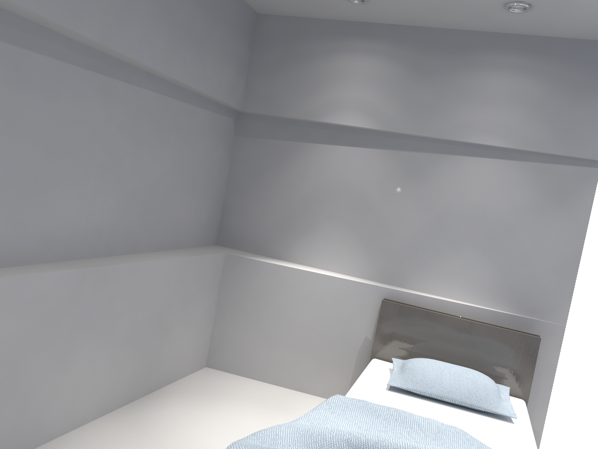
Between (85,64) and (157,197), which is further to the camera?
(157,197)

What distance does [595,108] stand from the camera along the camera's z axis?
3.33 metres

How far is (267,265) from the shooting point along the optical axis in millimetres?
3868

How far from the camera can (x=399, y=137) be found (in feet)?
12.4

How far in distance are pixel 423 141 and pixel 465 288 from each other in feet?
3.56

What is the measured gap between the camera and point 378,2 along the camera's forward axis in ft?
11.0

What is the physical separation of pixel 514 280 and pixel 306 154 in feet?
5.77

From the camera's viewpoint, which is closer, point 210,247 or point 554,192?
point 554,192

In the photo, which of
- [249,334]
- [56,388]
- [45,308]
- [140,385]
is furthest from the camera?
[249,334]

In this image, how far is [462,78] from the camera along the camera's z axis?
11.7 feet

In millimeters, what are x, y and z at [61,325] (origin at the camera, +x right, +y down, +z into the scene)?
(-1175, 499, 2563)

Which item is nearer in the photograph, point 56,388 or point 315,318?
point 56,388

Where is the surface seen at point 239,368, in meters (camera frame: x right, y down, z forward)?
(-0.45, 1.10, 3.94)

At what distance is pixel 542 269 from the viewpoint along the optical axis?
3474 mm

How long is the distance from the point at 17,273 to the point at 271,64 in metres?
2.44

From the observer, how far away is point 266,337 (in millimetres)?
3888

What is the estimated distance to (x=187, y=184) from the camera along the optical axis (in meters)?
3.68

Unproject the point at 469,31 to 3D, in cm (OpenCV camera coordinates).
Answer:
(117, -132, 355)

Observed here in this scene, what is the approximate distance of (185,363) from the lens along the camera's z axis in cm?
372

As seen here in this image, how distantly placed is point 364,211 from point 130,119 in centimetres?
178

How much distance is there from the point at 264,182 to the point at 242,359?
1.38 m

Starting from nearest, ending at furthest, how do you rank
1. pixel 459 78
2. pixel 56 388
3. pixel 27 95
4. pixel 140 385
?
pixel 27 95 < pixel 56 388 < pixel 140 385 < pixel 459 78

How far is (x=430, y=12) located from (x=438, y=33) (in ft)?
0.93
